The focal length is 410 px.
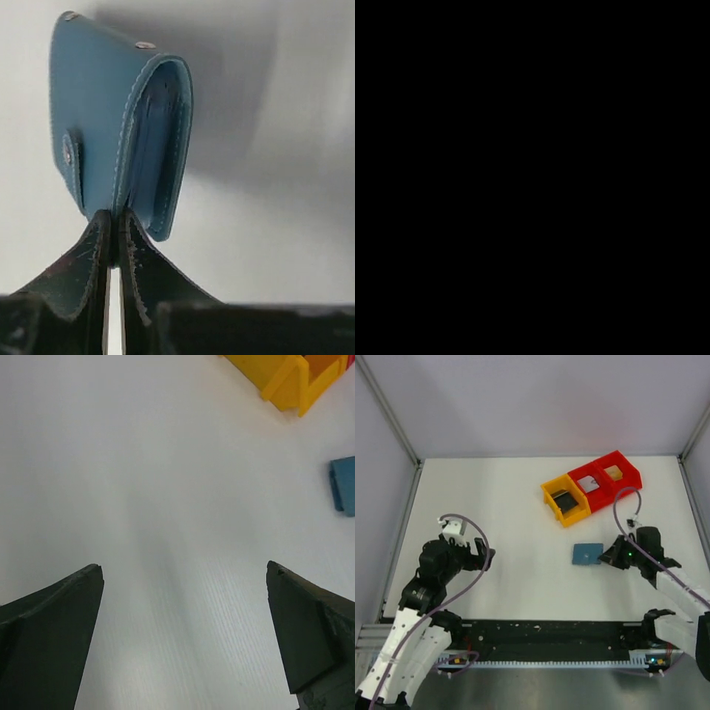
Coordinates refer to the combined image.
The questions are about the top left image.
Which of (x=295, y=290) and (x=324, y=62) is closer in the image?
(x=324, y=62)

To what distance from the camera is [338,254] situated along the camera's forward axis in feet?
0.539

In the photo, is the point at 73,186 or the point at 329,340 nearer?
the point at 329,340

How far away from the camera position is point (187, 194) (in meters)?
0.197

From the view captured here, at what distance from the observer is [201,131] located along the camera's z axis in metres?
0.185

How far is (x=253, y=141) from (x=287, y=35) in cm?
4.3

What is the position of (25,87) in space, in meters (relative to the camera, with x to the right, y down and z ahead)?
(-0.096, -0.057, 0.247)

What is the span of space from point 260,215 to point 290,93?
0.172ft

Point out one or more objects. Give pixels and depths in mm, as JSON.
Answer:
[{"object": "card holder", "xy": [118, 118], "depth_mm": 142}]

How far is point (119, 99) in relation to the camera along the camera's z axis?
14.0cm

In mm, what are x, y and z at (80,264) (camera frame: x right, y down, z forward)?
(-22, 20, 92)

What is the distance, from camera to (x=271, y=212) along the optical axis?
175 millimetres

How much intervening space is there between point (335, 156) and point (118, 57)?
0.088 metres

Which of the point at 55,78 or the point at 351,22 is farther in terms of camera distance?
the point at 55,78

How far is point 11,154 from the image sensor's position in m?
0.271

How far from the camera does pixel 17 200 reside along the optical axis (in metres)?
0.278

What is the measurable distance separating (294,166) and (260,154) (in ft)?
0.047

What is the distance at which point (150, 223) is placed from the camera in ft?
0.551
